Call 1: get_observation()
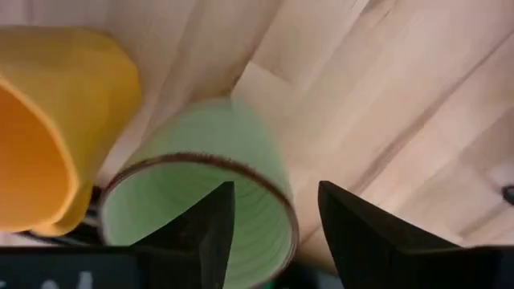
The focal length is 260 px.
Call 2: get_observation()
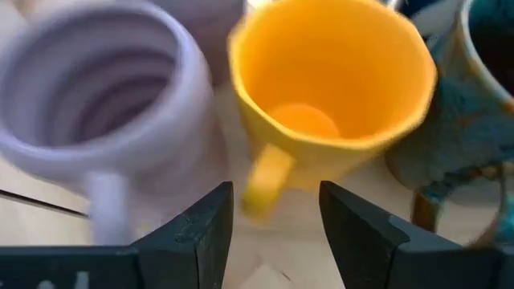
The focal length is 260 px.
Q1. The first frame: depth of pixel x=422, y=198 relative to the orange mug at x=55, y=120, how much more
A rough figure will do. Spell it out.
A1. one hundred thirty-two millimetres

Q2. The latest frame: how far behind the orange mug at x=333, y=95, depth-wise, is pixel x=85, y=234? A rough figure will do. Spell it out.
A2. forty-four millimetres

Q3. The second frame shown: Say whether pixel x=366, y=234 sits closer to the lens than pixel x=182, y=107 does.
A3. yep

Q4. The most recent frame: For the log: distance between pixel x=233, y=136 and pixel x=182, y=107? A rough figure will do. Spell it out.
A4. one hundred eleven millimetres

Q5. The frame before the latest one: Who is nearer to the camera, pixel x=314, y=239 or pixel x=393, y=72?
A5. pixel x=393, y=72

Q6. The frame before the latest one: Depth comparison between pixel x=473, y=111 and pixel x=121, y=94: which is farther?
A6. pixel x=473, y=111

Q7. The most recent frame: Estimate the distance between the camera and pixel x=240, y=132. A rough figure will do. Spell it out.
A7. two hundred sixteen millimetres

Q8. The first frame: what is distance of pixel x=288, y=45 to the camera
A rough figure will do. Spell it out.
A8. one hundred sixty-seven millimetres

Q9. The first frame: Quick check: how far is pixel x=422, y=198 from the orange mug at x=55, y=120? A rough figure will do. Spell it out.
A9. two hundred sixty-eight millimetres

